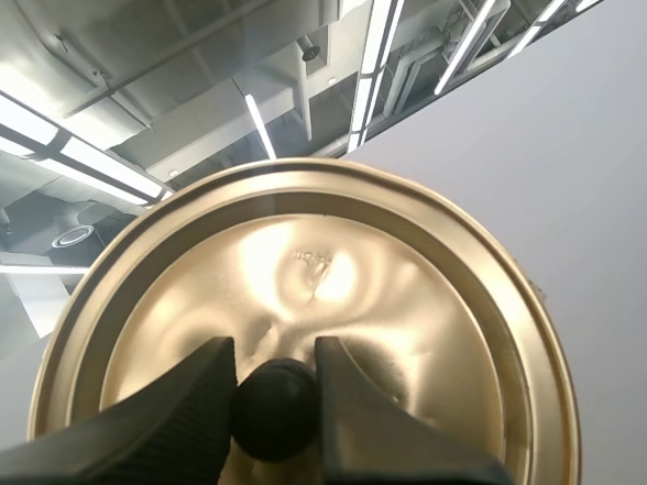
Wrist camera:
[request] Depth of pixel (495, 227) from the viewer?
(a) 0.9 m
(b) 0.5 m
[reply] b
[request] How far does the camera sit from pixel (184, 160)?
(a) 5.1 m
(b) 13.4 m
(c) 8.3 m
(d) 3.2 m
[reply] d
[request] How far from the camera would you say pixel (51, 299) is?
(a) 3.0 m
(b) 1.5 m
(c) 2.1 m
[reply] a
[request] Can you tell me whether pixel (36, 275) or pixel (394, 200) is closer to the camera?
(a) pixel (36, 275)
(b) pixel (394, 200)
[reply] b
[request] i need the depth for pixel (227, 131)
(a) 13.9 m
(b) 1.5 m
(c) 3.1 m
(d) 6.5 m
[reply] c
